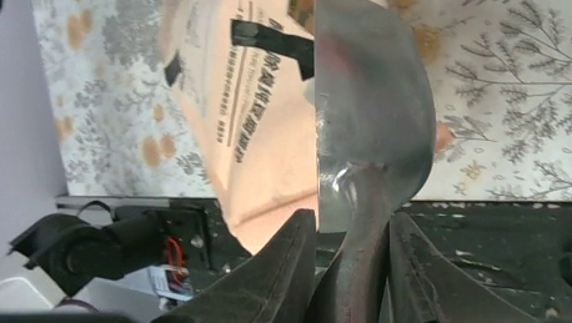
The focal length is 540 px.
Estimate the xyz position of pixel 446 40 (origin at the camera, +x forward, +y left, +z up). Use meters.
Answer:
(0.368, -0.113, 0.085)

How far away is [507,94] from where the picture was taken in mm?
342

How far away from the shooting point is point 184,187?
2.099 ft

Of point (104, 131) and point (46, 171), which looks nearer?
point (104, 131)

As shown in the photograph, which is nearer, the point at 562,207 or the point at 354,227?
the point at 354,227

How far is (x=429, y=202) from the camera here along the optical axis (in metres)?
0.402

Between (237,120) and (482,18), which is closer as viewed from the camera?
(482,18)

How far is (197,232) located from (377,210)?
49.8 centimetres

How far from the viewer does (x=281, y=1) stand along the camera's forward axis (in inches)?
12.22

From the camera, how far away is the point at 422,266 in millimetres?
98

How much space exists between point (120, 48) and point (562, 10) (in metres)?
0.527

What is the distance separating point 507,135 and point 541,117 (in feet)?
0.085

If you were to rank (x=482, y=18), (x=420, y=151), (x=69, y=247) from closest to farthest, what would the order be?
(x=420, y=151) < (x=482, y=18) < (x=69, y=247)

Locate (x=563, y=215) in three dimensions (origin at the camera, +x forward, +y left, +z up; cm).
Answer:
(32.8, -17.9, -3.5)

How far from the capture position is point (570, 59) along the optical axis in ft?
1.015

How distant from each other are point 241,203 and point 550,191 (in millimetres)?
214

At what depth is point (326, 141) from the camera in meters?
0.161

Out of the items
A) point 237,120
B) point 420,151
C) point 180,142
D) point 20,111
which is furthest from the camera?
point 20,111

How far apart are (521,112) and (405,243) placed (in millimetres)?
266

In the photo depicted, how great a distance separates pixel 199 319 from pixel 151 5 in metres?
0.591

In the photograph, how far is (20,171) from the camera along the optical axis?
0.876 m

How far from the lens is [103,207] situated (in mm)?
777

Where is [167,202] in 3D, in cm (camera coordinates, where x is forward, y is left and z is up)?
(67.1, 13.9, -4.9)
